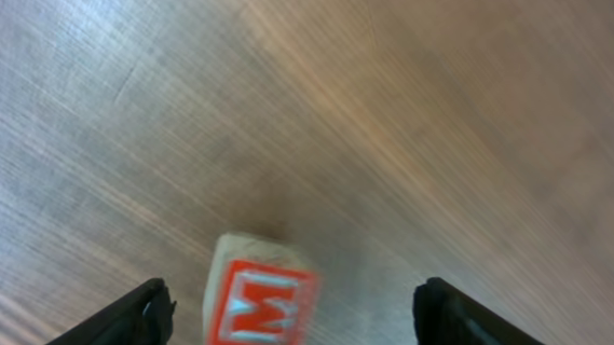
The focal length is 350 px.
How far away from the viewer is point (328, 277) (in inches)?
6.05

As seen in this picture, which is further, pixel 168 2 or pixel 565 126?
pixel 565 126

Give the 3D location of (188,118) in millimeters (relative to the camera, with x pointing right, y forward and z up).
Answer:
(-45, 131, 20)

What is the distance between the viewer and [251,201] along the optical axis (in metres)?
0.141

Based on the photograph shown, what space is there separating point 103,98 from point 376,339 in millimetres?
153

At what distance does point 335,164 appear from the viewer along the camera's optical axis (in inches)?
5.89

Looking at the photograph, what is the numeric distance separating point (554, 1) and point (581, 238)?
12.7cm

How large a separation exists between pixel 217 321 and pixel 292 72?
0.095 m

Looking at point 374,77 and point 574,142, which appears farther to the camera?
point 574,142

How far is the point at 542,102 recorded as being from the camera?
0.179m

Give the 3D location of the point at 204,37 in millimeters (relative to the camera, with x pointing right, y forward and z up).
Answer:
(-38, 129, 51)

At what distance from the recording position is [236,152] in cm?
13.7

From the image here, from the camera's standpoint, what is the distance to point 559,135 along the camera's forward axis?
18.5 centimetres

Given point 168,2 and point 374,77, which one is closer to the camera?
point 168,2

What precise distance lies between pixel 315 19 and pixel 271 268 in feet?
0.322

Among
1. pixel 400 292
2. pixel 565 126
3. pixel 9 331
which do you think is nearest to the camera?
pixel 9 331

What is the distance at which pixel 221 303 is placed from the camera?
111 mm

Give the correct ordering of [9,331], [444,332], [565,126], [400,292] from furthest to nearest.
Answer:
[565,126]
[400,292]
[9,331]
[444,332]

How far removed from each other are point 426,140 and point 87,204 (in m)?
0.141

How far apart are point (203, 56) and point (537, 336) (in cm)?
22.3

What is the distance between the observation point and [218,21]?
13.0cm

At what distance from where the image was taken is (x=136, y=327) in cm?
7.6

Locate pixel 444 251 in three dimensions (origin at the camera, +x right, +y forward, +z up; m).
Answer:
(0.066, 0.170, -0.038)
